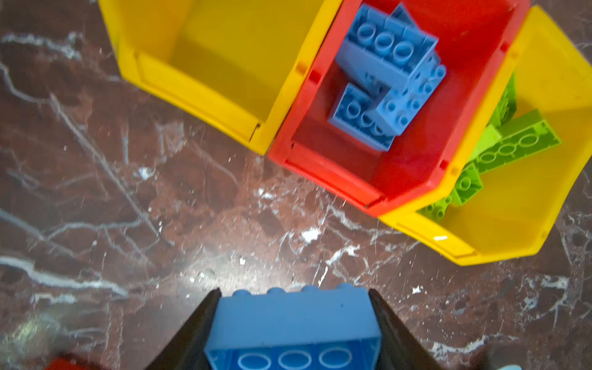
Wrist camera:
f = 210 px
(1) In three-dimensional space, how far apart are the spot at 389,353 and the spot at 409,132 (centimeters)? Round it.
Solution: About 18 centimeters apart.
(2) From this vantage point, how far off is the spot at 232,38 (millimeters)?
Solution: Roughly 188 millimeters.
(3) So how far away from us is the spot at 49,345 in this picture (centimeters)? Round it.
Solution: I'd say 20 centimeters.
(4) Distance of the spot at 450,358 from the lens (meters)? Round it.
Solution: Looks like 0.29 meters.
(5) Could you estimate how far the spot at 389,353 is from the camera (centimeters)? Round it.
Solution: It's about 7 centimeters away.
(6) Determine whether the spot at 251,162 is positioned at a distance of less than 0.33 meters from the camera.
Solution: Yes
